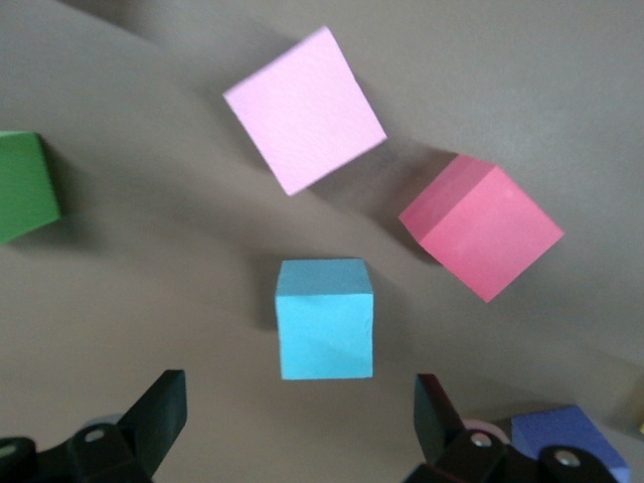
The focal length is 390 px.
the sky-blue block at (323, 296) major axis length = 0.080m
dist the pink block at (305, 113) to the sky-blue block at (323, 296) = 0.103m
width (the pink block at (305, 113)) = 0.058m
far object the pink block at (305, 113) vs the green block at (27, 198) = the green block
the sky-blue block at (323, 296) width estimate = 0.057m
